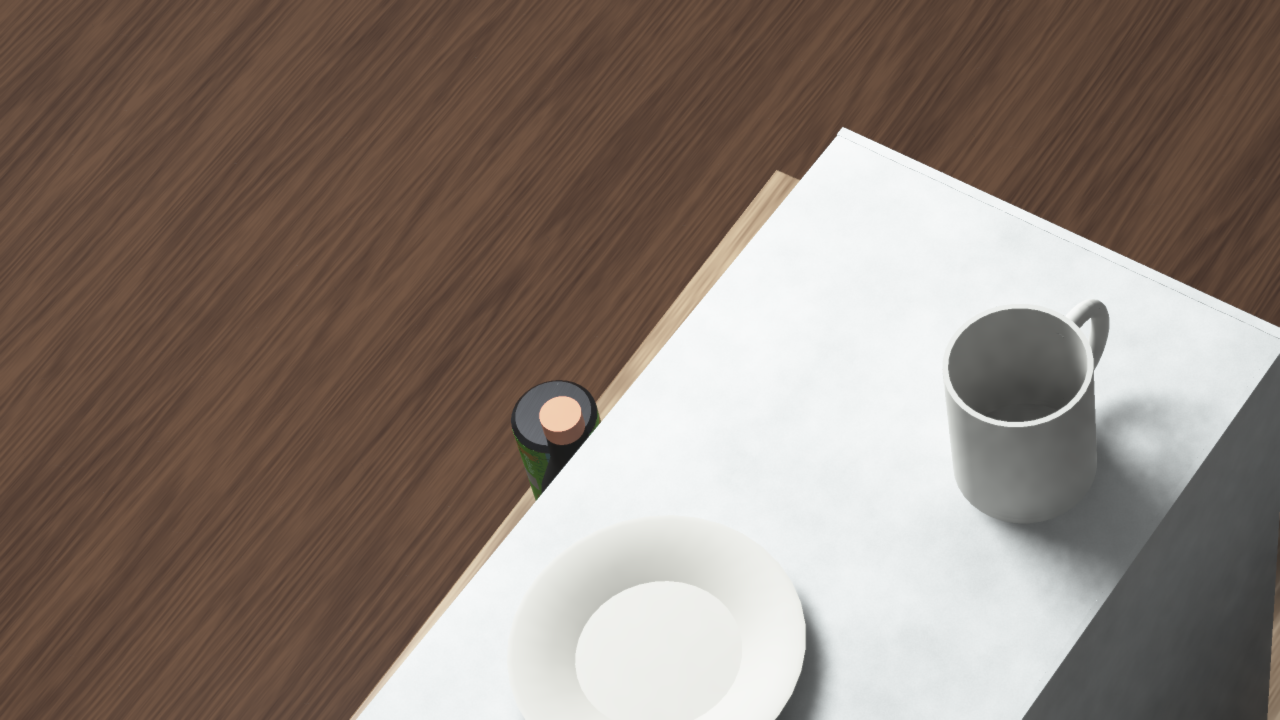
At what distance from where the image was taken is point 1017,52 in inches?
133.09

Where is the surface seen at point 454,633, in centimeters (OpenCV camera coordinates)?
(-10.0, 14.8, 157.6)

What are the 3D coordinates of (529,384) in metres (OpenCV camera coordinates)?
(-0.122, 0.027, 3.211)

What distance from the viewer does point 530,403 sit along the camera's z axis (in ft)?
7.213

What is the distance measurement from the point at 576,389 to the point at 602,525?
602 mm

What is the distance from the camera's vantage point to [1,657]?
3.107m

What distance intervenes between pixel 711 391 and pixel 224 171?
1905 mm

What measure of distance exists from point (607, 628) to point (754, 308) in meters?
0.223

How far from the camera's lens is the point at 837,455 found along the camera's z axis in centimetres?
160.5

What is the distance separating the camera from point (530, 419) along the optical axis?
219.0 centimetres

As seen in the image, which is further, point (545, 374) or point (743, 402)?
point (545, 374)

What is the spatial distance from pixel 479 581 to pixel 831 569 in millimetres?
193

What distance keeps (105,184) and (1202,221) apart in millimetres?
1286

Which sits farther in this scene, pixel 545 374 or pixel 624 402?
pixel 545 374

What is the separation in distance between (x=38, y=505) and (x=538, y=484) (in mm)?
1153

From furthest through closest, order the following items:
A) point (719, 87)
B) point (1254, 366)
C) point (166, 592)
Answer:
point (719, 87) → point (166, 592) → point (1254, 366)

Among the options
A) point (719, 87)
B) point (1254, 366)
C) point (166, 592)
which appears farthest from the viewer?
point (719, 87)

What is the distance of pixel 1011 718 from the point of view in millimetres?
1497

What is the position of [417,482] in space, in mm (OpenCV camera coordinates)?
(-241, 133, 3157)

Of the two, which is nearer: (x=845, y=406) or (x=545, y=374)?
(x=845, y=406)

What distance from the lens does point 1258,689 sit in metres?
1.907

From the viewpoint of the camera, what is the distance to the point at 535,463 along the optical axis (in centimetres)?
219.5

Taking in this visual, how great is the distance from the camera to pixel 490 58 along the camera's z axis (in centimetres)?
349.6
